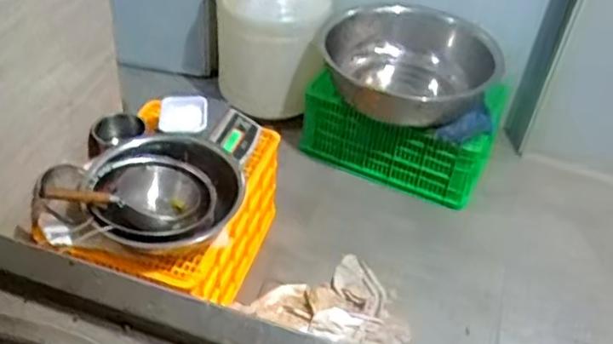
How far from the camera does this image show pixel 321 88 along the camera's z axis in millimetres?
2369

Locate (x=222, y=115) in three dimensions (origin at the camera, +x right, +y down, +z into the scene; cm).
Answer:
(-26.2, -17.7, 196.6)

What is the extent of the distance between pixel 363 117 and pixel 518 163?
0.637 m

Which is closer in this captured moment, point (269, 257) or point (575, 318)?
point (575, 318)

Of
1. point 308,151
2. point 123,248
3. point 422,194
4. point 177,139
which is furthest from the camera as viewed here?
point 308,151

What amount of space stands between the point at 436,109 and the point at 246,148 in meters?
0.623

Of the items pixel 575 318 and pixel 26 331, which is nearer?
pixel 26 331

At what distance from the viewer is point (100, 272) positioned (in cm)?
78.1

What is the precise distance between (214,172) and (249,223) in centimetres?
22.0

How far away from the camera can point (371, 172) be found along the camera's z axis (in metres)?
2.454

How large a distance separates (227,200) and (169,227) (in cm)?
25.8

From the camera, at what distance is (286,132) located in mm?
2755

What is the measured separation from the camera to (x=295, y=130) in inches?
107.51

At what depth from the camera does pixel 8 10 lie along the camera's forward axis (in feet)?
4.741

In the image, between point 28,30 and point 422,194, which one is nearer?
point 28,30

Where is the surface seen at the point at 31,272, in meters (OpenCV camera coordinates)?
(-0.347, 0.127, 0.793)

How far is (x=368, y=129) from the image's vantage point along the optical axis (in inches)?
92.02

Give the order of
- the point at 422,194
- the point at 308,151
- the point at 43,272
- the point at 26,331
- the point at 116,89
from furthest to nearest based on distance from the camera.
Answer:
the point at 308,151 → the point at 422,194 → the point at 116,89 → the point at 43,272 → the point at 26,331

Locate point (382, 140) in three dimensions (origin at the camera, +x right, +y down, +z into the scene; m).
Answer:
(0.281, -0.115, 2.324)

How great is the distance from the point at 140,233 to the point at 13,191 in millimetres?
425

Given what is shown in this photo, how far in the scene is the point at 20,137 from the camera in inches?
63.07

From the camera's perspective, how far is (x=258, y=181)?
1.841m

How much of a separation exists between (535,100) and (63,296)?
172.9 cm
